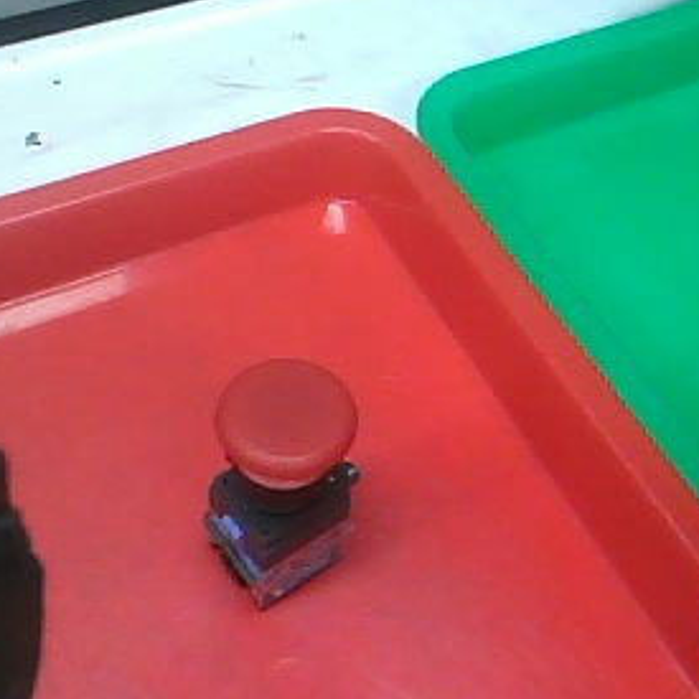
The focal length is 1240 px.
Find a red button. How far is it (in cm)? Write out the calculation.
Pixel: (285, 418)
Opposite edges: (217, 423), (357, 423)
Apparent size = 357 - 217 = 140 px
Real size ≈ 3.7 cm
Depth = focal length · real size / apparent size = 1240 · 3.7 / 140 = 32.8 cm
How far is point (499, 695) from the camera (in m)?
0.365
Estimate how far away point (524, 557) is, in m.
0.395
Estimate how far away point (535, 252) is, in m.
0.449
